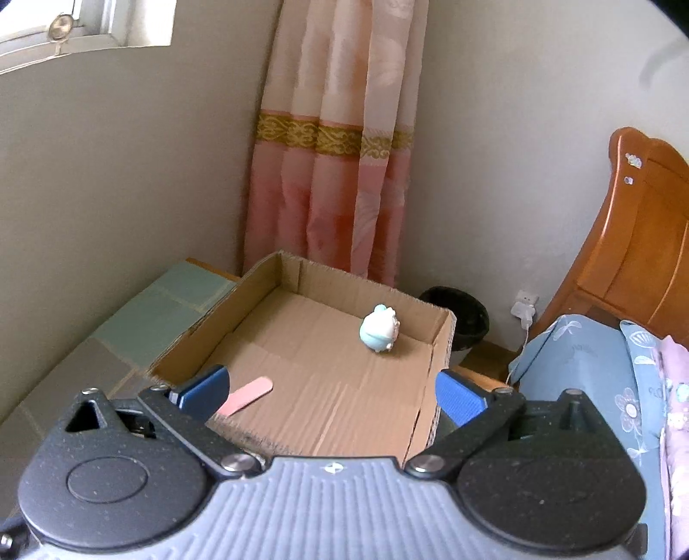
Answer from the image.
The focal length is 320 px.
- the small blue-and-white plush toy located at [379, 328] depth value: 376 mm
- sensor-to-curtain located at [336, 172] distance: 611 mm
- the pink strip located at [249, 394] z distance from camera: 320 mm
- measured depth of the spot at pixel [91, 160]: 287 mm
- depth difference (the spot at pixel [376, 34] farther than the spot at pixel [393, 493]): 400 mm
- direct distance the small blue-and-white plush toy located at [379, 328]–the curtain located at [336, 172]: 374 mm
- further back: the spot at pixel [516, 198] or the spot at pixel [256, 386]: The spot at pixel [516, 198]
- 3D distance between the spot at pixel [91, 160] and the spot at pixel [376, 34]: 524 mm
